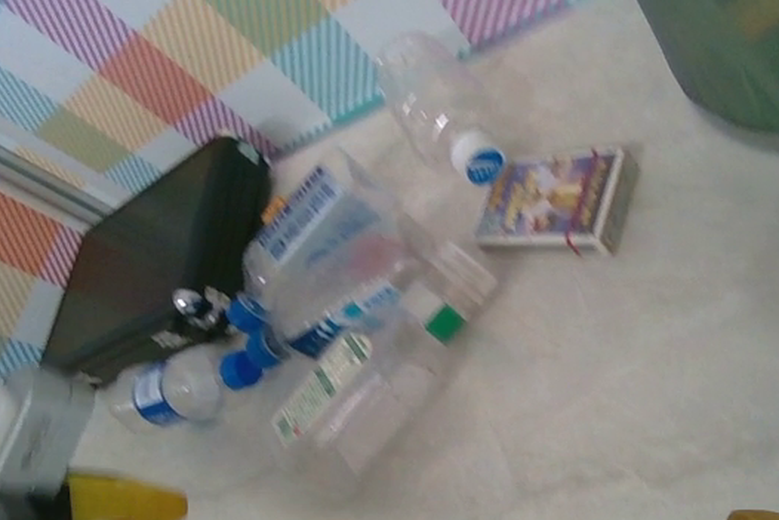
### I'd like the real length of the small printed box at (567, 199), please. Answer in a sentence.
Measured along its longest side, the small printed box at (567, 199) is about 8.7 centimetres.

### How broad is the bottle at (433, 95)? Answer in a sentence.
To fit around the bottle at (433, 95), the fingers should spread 5.8 centimetres.

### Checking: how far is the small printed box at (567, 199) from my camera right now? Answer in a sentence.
From where the picture was taken, the small printed box at (567, 199) is about 32.9 centimetres away.

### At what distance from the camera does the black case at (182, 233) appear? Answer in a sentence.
From where the picture was taken, the black case at (182, 233) is about 52.3 centimetres away.

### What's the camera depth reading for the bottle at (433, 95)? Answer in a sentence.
In this image, the depth of the bottle at (433, 95) is roughly 38.5 centimetres.

